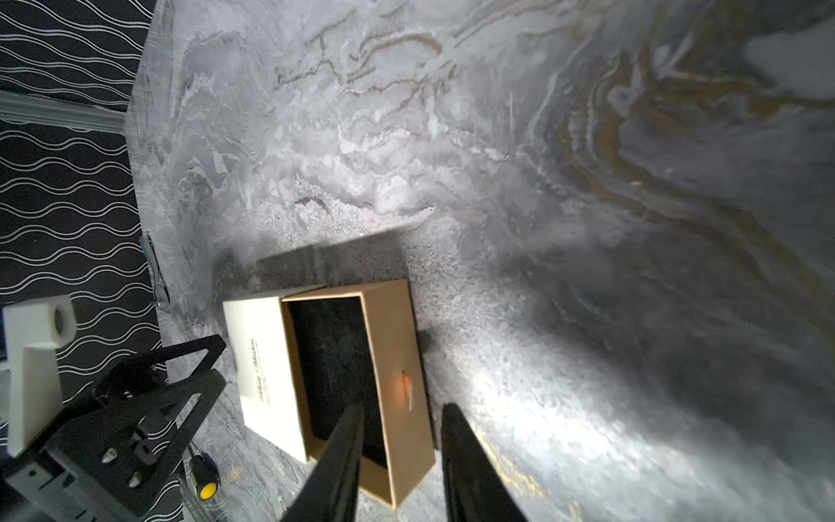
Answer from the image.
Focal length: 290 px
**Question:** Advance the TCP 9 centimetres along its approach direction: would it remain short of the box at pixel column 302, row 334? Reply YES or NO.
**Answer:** NO.

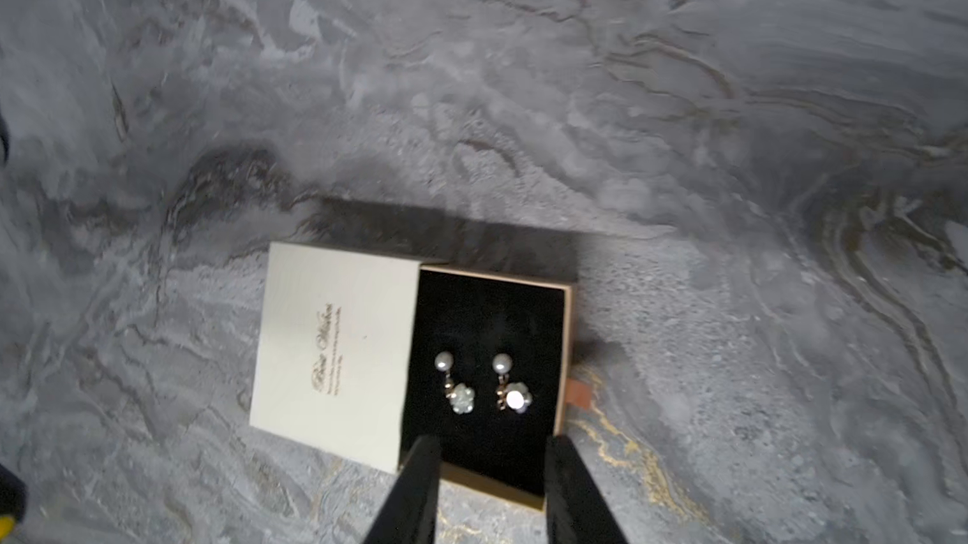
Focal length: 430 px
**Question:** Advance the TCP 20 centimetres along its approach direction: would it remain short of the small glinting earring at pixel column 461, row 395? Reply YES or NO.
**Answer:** NO.

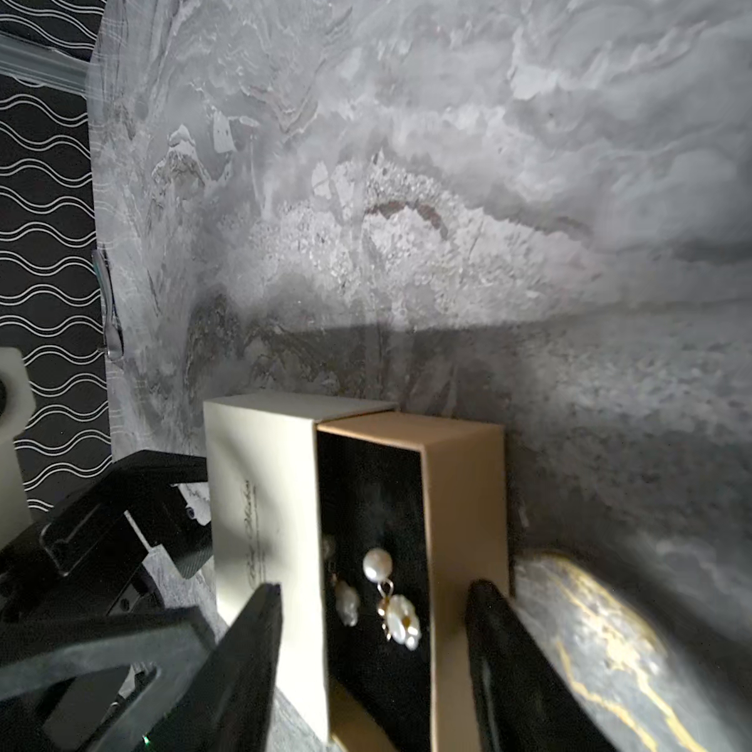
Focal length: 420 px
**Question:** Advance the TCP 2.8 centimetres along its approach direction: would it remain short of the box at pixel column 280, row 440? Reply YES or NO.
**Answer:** YES.

